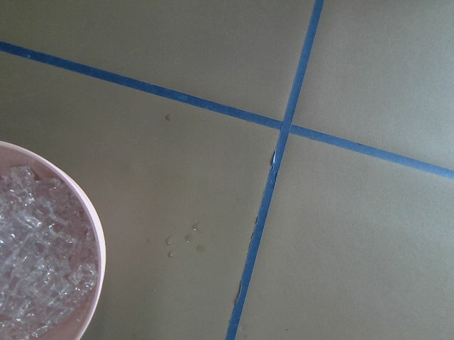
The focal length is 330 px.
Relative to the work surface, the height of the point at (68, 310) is 5cm.
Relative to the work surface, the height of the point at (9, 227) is 5cm.
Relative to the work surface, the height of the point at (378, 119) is 0cm.
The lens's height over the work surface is 37cm.
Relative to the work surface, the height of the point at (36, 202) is 4cm.
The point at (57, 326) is 5cm above the work surface.
